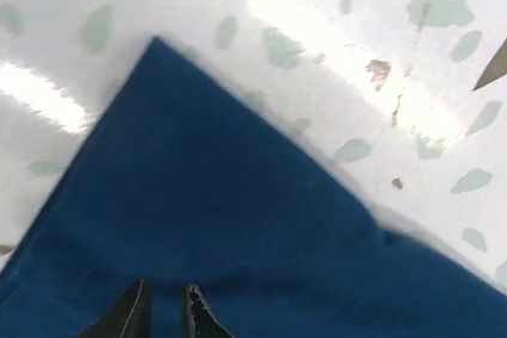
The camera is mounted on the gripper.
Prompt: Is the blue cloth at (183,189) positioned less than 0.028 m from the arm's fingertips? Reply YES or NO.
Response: NO.

